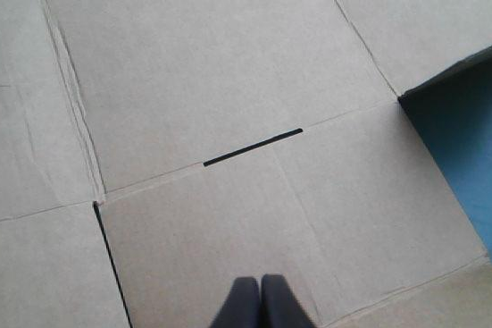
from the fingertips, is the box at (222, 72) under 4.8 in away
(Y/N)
N
